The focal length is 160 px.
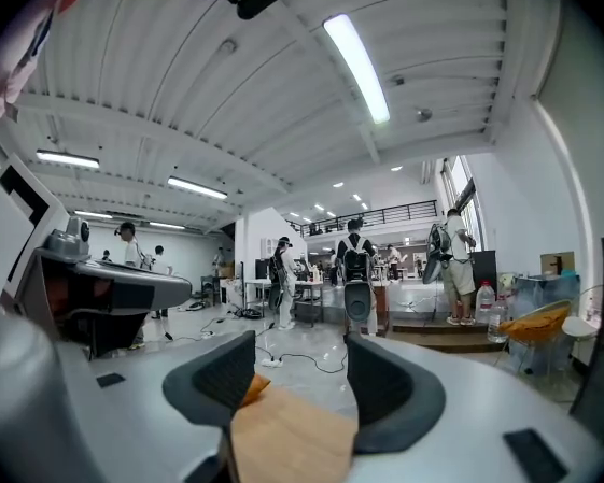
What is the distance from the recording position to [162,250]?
2774mm

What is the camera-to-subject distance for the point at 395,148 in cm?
199.6

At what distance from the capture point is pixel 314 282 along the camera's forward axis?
8.797ft

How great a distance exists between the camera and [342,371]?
117.8 centimetres

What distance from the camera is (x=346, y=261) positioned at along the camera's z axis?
175.8 centimetres

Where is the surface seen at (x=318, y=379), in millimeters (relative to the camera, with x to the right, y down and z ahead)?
(132, 1155, 1099)

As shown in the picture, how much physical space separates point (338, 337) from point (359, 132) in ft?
8.788

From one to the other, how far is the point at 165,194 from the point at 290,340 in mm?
3671

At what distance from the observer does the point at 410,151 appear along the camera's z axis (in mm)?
1877

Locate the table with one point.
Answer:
[282,438]

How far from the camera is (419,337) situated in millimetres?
1419

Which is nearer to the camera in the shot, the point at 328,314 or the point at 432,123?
the point at 432,123

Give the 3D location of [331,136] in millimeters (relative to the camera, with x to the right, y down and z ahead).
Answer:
(368, -1369, 1898)

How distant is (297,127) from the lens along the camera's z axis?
1.753m

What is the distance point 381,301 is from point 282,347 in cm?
135.4

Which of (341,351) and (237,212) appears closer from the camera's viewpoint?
(341,351)

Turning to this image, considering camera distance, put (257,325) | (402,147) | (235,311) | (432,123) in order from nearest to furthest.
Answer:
(432,123) < (402,147) < (257,325) < (235,311)

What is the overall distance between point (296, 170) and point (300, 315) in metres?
2.582
